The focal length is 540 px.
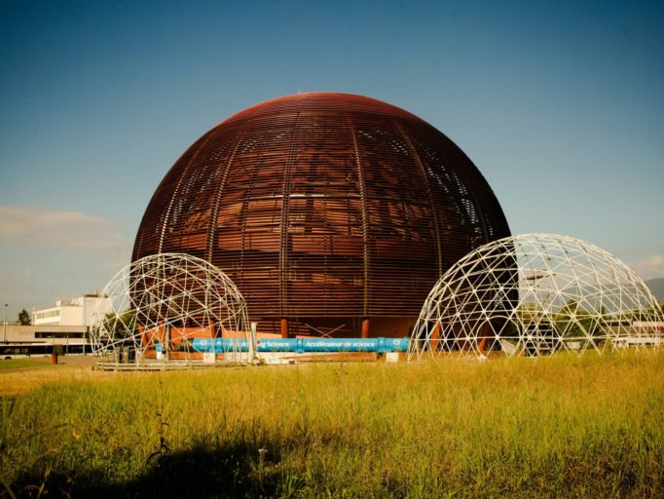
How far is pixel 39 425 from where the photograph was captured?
6.90 m

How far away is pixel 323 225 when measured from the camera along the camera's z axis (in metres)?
25.8

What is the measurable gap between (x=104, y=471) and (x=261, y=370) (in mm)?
8824

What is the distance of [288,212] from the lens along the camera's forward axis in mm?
26063

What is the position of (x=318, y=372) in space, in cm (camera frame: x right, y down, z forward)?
(-31, 288, 1263)

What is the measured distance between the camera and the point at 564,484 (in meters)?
4.86

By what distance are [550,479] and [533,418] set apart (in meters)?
1.74

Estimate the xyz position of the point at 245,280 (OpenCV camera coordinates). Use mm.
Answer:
(-4184, 1488, 26224)

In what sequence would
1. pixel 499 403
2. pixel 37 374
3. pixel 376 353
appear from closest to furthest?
pixel 499 403, pixel 37 374, pixel 376 353

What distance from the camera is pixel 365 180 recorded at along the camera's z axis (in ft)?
87.0

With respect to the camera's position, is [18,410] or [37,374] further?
[37,374]

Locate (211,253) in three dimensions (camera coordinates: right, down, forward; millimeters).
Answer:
(-5996, 216, 26941)

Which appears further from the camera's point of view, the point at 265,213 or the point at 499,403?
the point at 265,213

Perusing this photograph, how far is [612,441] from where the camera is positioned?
228 inches

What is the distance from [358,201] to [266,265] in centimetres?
545

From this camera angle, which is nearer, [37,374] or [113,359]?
[37,374]

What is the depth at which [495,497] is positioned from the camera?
180 inches

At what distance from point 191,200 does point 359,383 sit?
67.5 ft

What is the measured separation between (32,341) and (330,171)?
63162 millimetres

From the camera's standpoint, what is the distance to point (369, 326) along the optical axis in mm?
26630

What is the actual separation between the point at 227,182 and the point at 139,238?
7.66m

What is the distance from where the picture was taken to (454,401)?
26.9 ft

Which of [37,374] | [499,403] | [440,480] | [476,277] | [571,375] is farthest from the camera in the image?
[476,277]
